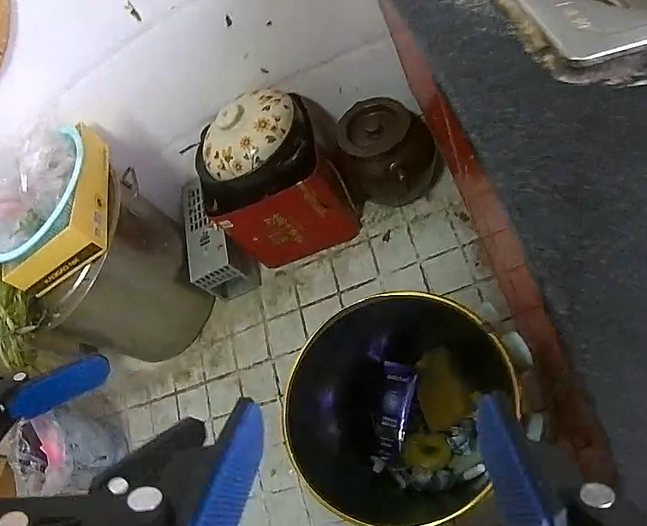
Measured from the camera, point column 98, row 437 is 1.067 metres away.
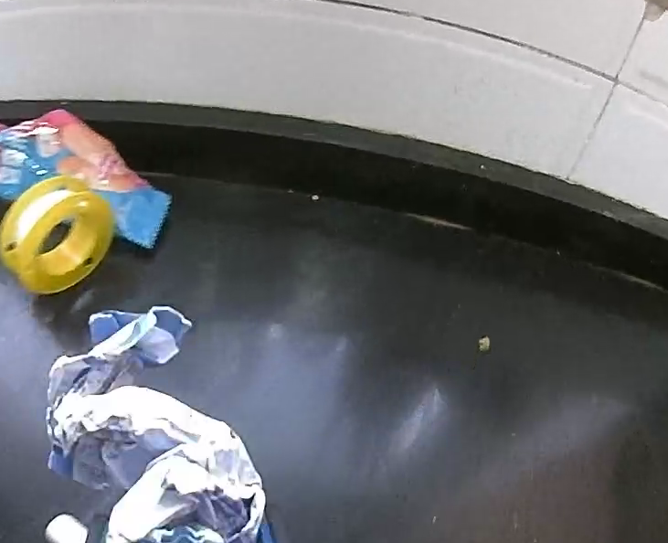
Measured from the camera, point column 565, row 440 is 0.251 metres away.
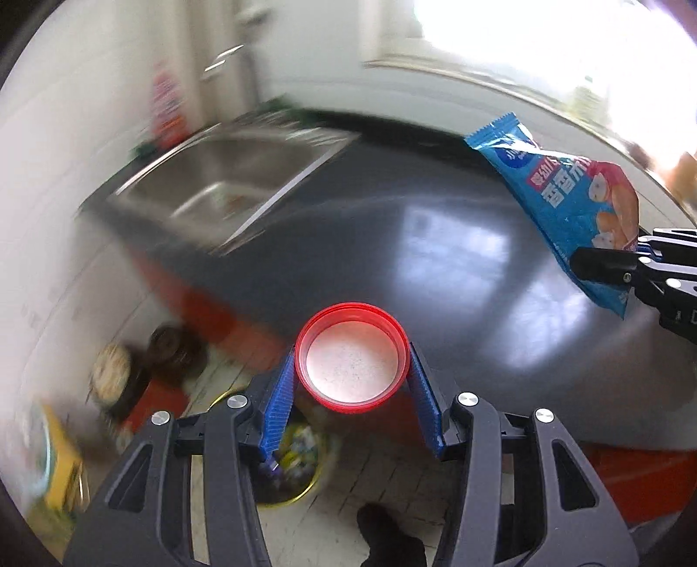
Measured from the camera, point column 541, row 244 is 0.329 metres away.
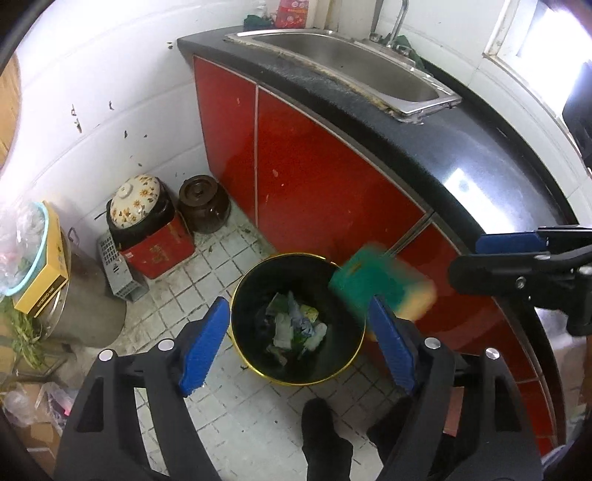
Measured from the camera, point column 140, row 184 is 0.625 metres away.
